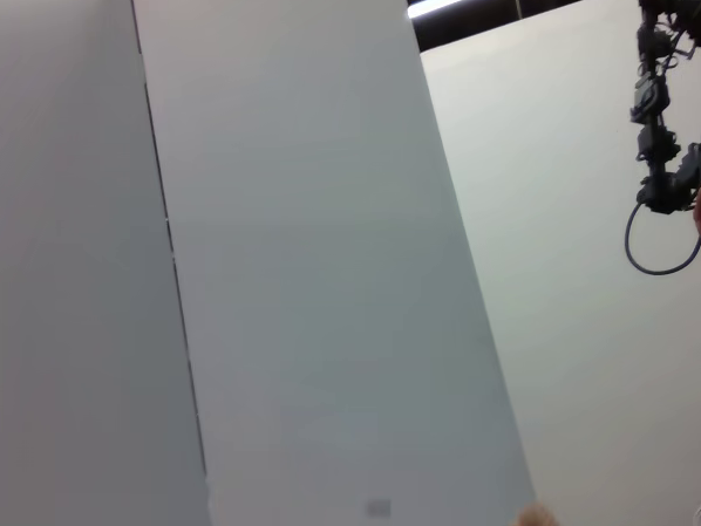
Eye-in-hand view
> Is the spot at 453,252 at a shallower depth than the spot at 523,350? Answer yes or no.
yes
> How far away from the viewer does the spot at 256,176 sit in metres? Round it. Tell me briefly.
1.0 metres from the camera.
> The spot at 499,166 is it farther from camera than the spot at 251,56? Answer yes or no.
yes
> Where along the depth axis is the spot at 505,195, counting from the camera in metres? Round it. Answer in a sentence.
It's 2.1 metres away.
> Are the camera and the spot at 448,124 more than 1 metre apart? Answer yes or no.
yes
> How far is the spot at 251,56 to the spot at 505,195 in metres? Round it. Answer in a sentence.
They're about 1.3 metres apart.
